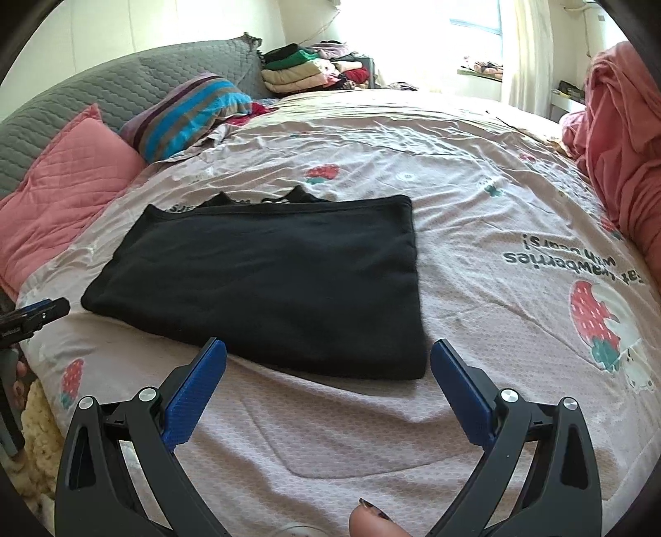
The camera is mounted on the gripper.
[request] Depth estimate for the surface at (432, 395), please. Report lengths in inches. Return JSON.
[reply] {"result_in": 5.5}
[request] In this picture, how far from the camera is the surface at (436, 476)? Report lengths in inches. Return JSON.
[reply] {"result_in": 4.0}
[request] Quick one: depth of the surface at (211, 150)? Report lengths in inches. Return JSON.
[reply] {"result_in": 24.6}
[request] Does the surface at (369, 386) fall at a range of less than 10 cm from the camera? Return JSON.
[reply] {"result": false}
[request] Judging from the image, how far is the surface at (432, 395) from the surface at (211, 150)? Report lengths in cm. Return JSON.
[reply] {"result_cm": 76.7}
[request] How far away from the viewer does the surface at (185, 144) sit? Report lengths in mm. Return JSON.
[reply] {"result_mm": 668}
